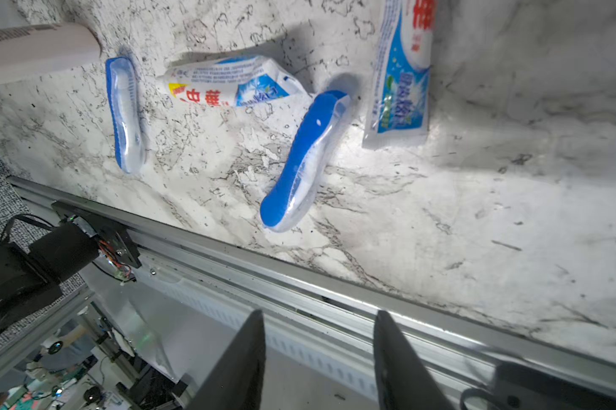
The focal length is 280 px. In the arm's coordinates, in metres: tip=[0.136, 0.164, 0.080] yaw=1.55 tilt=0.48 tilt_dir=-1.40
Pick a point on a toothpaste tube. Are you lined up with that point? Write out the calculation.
Toothpaste tube: pixel (397, 115)
Spot straight below the gripper: (387, 200)
Gap right in the picture ≈ 0.003 m
Gap up in the picture ≈ 0.052 m
Picture right, in the arm's axes = (cos(yaw), sin(yaw)) = (cos(1.55), sin(1.55)) = (0.021, 1.000)
Picture up, in the arm's axes = (-sin(yaw), cos(yaw)) = (-1.000, 0.021)
Move = gap right * picture right + gap up * picture up = 0.003 * (0.021, 1.000) + 0.052 * (-1.000, 0.021) = (-0.052, 0.004) m
New position = tip + move = (0.136, 0.164) + (-0.052, 0.004) = (0.084, 0.168) m
Distance to move = sqrt((-0.052)^2 + 0.004^2) = 0.052 m
Lined up (within 0.02 m)? 0.052 >= 0.02, so no
